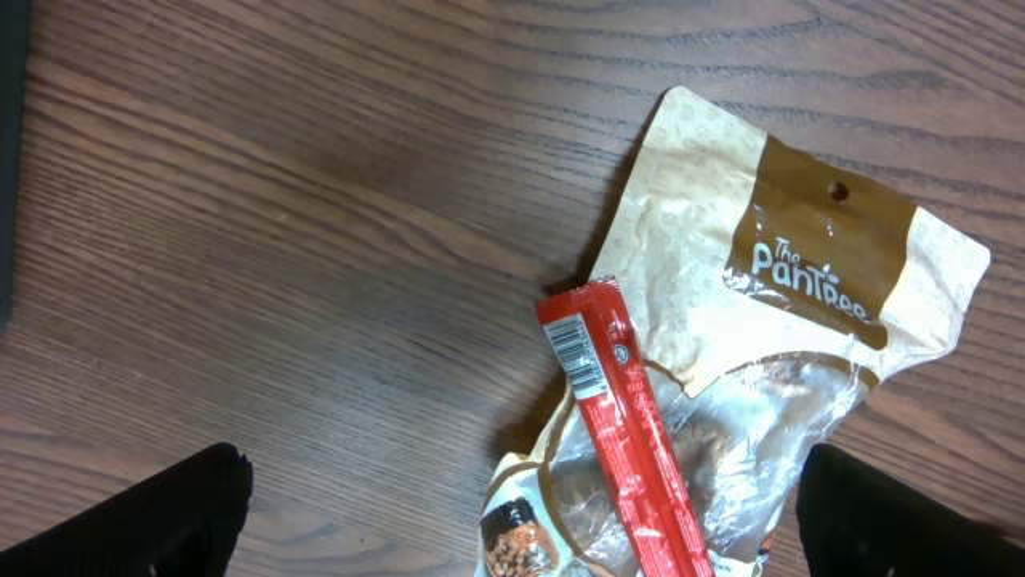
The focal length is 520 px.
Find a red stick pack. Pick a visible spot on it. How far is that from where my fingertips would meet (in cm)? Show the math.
Where the fingertips would meet: at (509, 474), depth ~ 9.5 cm
Red stick pack: at (585, 319), depth ~ 20.2 cm
Ahead = object depth - fingertip depth = 20.2 - 9.5 = 10.7 cm
Right of the fingertips ~ 2.8 cm
Down from the fingertips ~ -2.2 cm
Total distance = sqrt(ahead**2 + right**2 + down**2) = sqrt(10.7**2 + 2.8**2 + (-2.2)**2) = 11.3 cm
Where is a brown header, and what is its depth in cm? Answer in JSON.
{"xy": [820, 238], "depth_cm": 19.3}
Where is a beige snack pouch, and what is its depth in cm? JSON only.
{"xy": [798, 281], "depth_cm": 19.2}
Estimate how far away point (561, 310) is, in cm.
20.4
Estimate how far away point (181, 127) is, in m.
0.199
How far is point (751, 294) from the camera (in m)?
0.192
